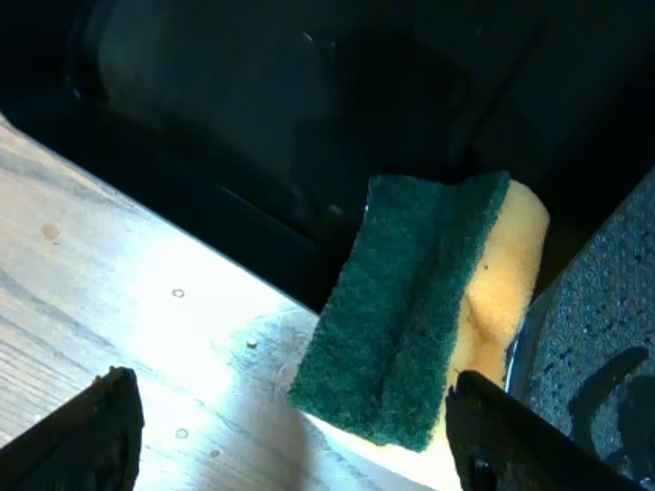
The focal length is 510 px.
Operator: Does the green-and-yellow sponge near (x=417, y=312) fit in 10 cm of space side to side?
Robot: Yes.
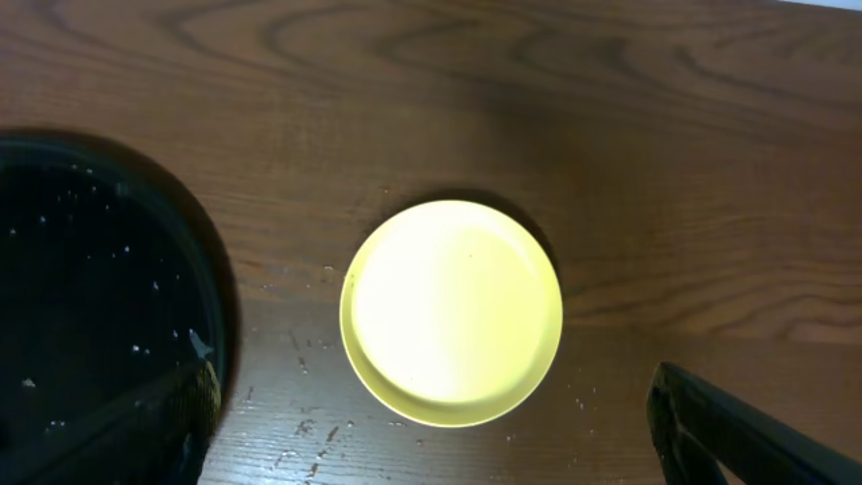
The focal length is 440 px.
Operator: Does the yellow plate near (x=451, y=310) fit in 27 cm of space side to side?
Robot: Yes.
